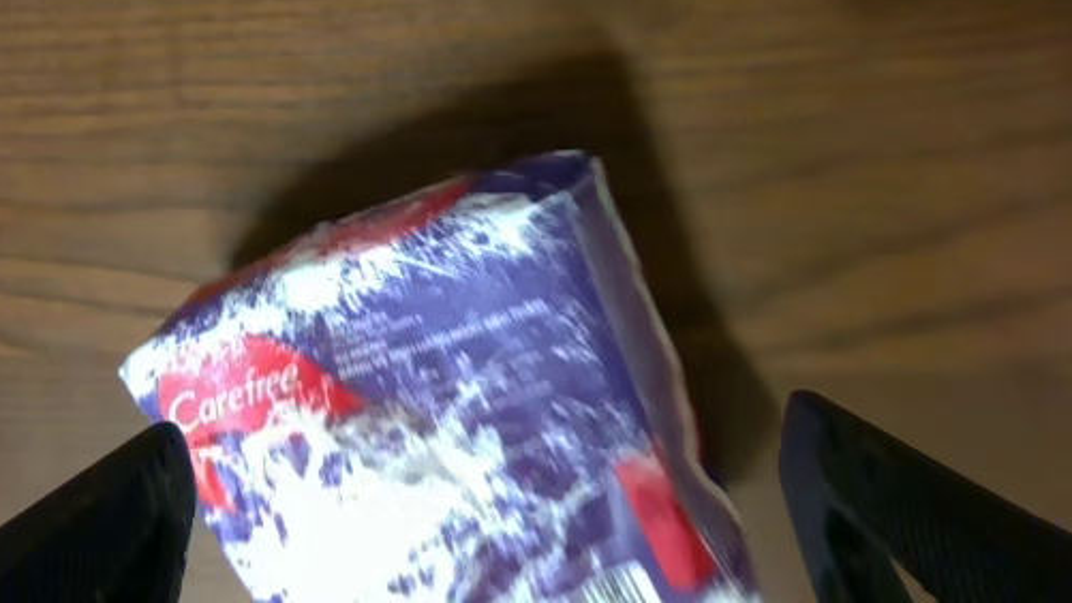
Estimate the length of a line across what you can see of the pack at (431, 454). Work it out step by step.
True size ≈ 12.5 cm
Opposite edges: (217, 536), (677, 361)
Apparent size = √((677 - 217)² + (536 - 361)²) = 492 px
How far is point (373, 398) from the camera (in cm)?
15.4
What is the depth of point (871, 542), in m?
0.078
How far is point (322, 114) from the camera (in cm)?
20.4
